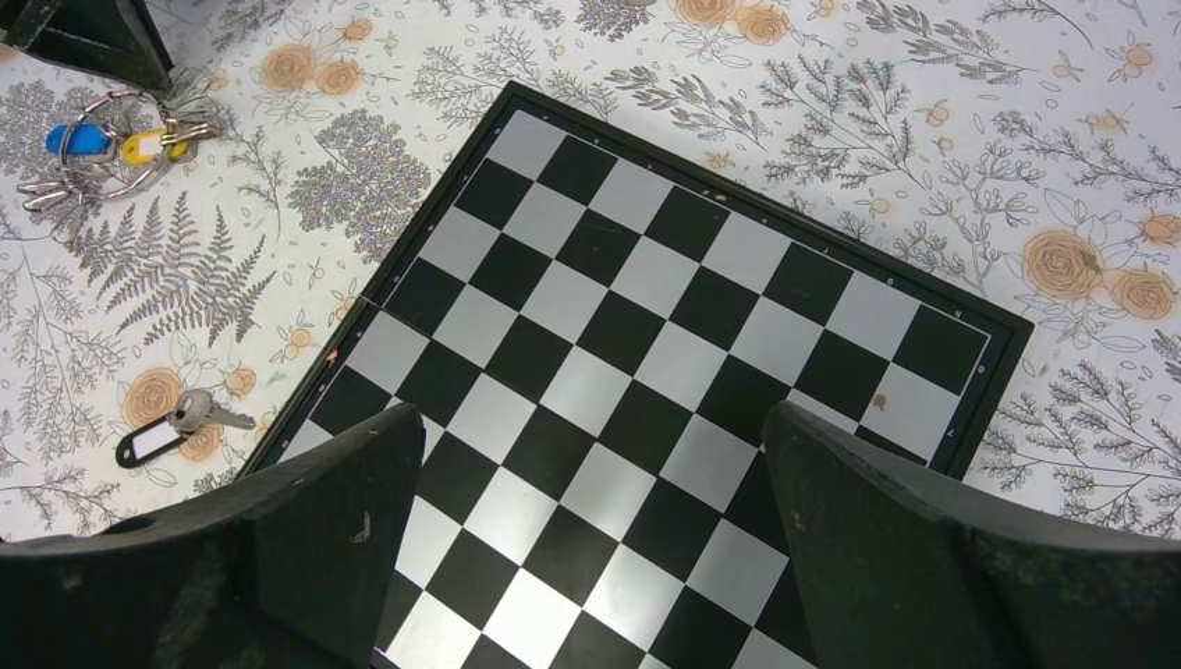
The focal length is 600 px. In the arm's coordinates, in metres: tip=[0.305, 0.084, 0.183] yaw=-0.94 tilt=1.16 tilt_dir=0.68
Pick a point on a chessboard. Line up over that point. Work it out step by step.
Chessboard: pixel (605, 303)
Spot straight below the gripper: (635, 464)
Offset right in the image: about -0.014 m
Offset up in the image: about 0.084 m
Image right, in the arm's axes = (cos(yaw), sin(yaw)) = (cos(-0.94), sin(-0.94)) = (0.590, -0.808)
Image up, in the arm's axes = (-sin(yaw), cos(yaw)) = (0.808, 0.590)
Move = offset right * image right + offset up * image up = -0.014 * (0.590, -0.808) + 0.084 * (0.808, 0.590) = (0.060, 0.061) m
New position = tip + move = (0.305, 0.084) + (0.060, 0.061) = (0.365, 0.145) m
Distance to move = sqrt(0.060^2 + 0.061^2) = 0.086 m
Lined up already (within 0.02 m)? 0.086 >= 0.02, so no
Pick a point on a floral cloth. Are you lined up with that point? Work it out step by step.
Floral cloth: pixel (949, 124)
Spot straight below the gripper: (635, 464)
Offset right in the image: about 0.185 m
Offset up in the image: about 0.192 m
Image right, in the arm's axes = (cos(yaw), sin(yaw)) = (cos(-0.94), sin(-0.94)) = (0.590, -0.808)
Image up, in the arm's axes = (-sin(yaw), cos(yaw)) = (0.808, 0.590)
Move = offset right * image right + offset up * image up = 0.185 * (0.590, -0.808) + 0.192 * (0.808, 0.590) = (0.264, -0.036) m
New position = tip + move = (0.305, 0.084) + (0.264, -0.036) = (0.569, 0.048) m
Distance to move = sqrt(0.264^2 + (-0.036)^2) = 0.266 m
Lined up (within 0.02 m)? 0.266 >= 0.02, so no
